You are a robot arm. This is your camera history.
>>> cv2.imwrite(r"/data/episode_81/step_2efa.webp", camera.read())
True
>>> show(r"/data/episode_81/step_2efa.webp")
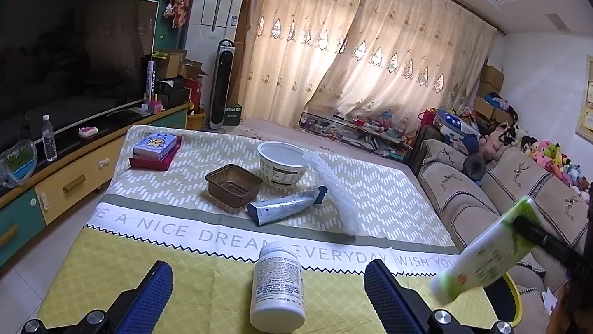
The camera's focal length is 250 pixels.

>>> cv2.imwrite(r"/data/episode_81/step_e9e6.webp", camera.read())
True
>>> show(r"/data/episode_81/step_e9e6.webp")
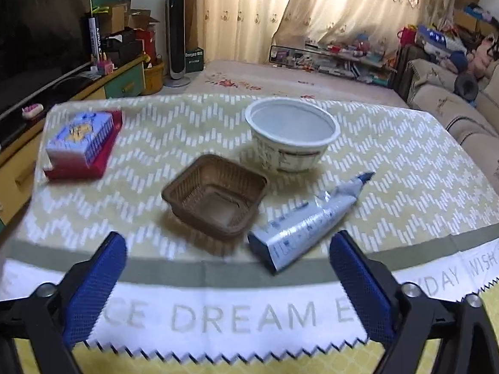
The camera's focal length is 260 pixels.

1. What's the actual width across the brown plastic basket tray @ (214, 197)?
The span of the brown plastic basket tray @ (214, 197) from edge to edge is 7.0 cm.
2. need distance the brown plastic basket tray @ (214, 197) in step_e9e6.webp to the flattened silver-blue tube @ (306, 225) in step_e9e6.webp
Going straight from the brown plastic basket tray @ (214, 197) in step_e9e6.webp to the flattened silver-blue tube @ (306, 225) in step_e9e6.webp covers 7.8 cm.
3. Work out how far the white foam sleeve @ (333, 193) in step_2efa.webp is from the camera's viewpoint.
Seen from the camera, the white foam sleeve @ (333, 193) in step_2efa.webp lies at a depth of 33.6 cm.
